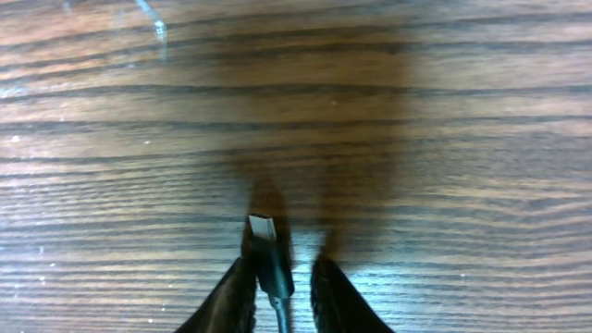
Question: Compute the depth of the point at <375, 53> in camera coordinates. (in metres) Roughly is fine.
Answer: 0.07m

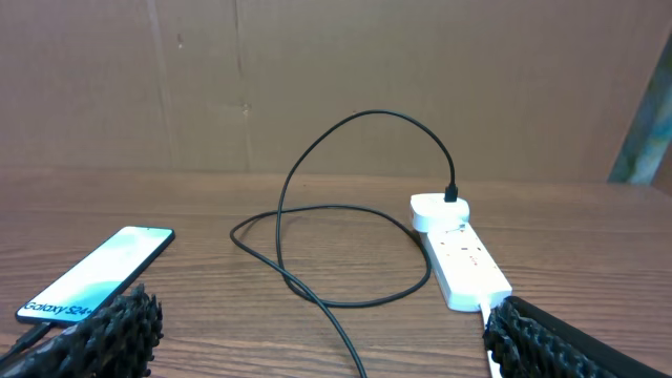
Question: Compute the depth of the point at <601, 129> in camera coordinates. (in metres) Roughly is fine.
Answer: 0.58m

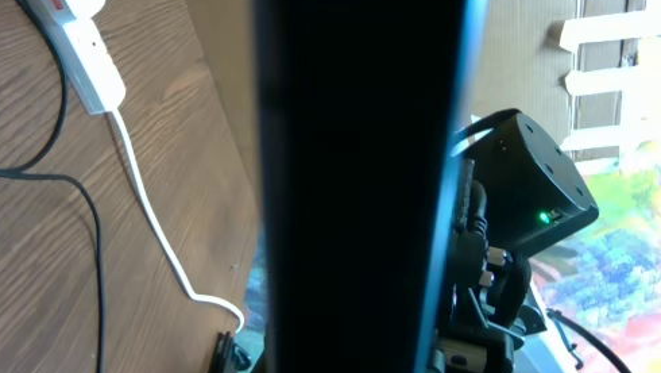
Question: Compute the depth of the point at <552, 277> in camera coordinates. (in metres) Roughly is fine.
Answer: 1.24m

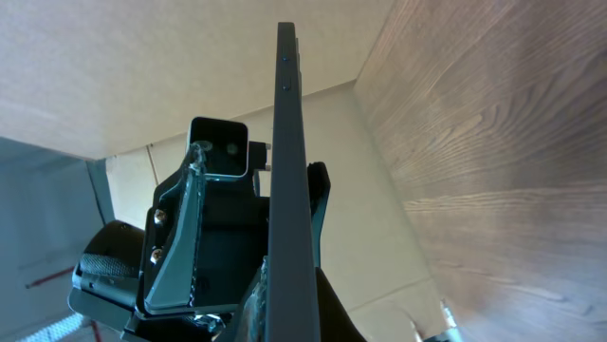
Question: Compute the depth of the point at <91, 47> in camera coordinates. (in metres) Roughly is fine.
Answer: 0.42m

